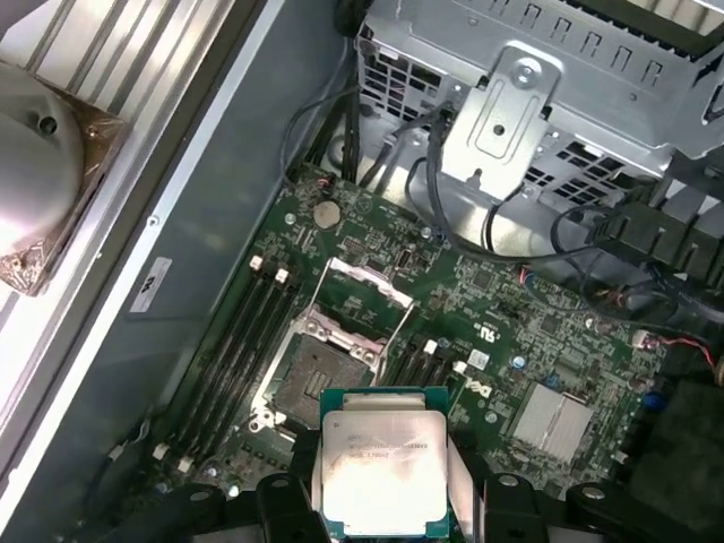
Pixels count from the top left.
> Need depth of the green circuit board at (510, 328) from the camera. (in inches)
I'd estimate 12.8in.
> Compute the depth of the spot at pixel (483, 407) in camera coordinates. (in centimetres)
32.0cm.
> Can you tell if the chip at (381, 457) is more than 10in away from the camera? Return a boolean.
false
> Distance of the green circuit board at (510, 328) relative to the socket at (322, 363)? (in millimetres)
I'd say 138mm.
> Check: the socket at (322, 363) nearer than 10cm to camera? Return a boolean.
false
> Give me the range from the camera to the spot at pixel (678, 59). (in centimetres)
Somewhere near 25.2cm.
